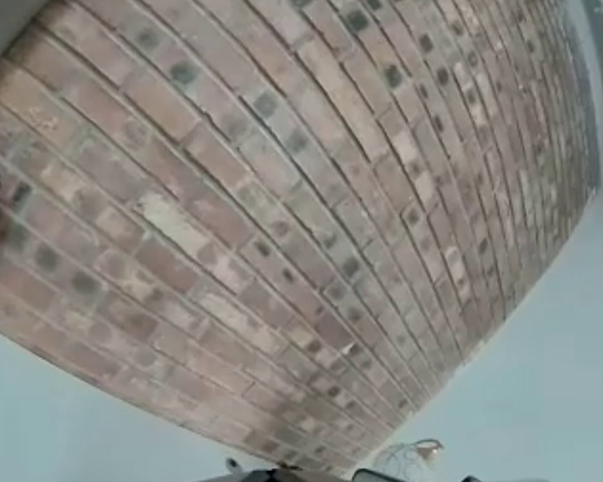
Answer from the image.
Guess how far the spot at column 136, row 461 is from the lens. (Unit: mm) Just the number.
346
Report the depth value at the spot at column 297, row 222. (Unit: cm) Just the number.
53.1
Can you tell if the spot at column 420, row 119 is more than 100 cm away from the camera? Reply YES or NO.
NO.
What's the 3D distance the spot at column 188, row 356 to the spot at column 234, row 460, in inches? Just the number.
12.8
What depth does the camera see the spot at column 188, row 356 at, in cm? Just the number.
49.6
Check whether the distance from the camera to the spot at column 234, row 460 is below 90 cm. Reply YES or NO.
YES.
